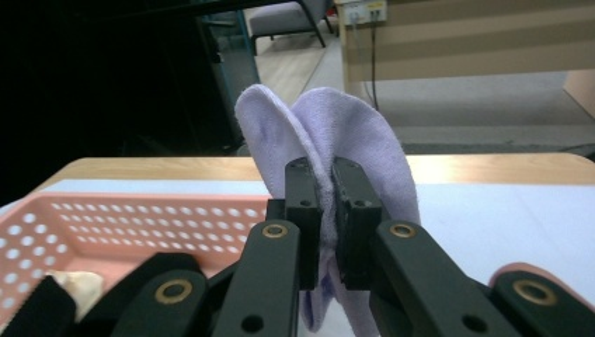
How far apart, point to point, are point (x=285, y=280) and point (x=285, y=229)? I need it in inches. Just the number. 0.6
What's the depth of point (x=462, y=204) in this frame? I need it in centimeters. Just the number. 30.3
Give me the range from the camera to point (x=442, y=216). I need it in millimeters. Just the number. 296
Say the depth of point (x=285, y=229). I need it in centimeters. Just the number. 7.0
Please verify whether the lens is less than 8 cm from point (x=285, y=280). yes
